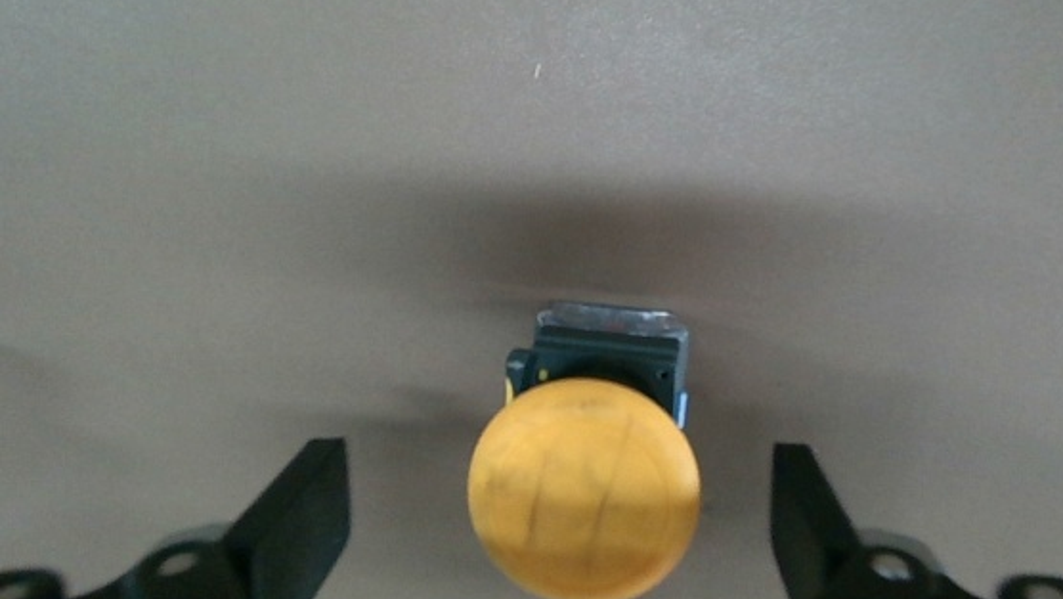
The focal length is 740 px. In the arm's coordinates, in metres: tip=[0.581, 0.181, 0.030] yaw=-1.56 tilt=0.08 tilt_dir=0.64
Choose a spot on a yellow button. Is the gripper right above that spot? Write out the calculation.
Yellow button: at (584, 488)
Where the gripper would land: (567, 463)
Error right in the image ~ 0.007 m
Error up in the image ~ 0.014 m (measured parallel to the ground, though from here the point appears below the landing spot)
Image right, in the arm's axes = (cos(yaw), sin(yaw)) = (cos(-1.56), sin(-1.56)) = (0.011, -1.000)
Image up, in the arm's axes = (-sin(yaw), cos(yaw)) = (1.000, 0.011)
Move = error right * image right + error up * image up = 0.007 * (0.011, -1.000) + 0.014 * (1.000, 0.011) = (0.014, -0.007) m
New position = tip + move = (0.581, 0.181) + (0.014, -0.007) = (0.595, 0.174) m
Length of the move = sqrt(0.014**2 + (-0.007)**2) = 0.016 m
Lined up (within 0.02 m)? 0.016 < 0.02, so yes
